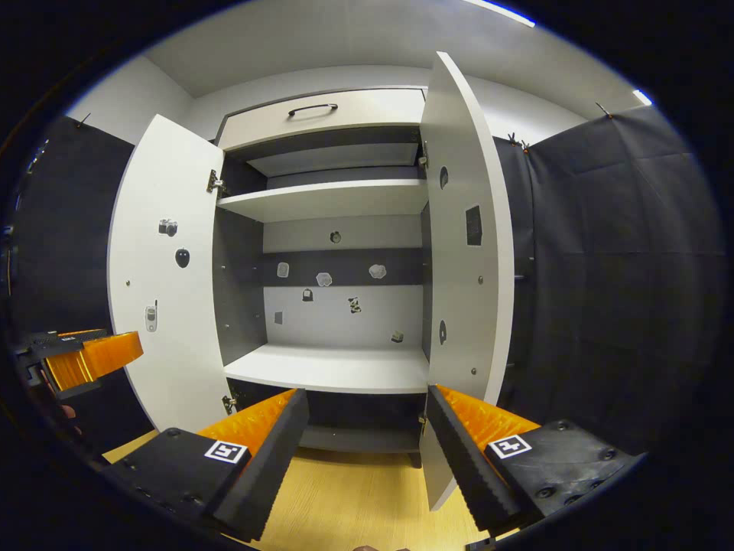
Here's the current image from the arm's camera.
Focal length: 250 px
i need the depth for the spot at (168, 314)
0.336 m
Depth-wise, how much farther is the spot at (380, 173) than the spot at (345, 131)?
0.229 m
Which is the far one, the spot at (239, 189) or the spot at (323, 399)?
The spot at (323, 399)
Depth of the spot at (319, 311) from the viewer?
0.666 m
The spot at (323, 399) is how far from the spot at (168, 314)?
0.535 m
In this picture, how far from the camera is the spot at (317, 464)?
0.428 m
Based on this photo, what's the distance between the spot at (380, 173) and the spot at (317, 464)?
0.938 m
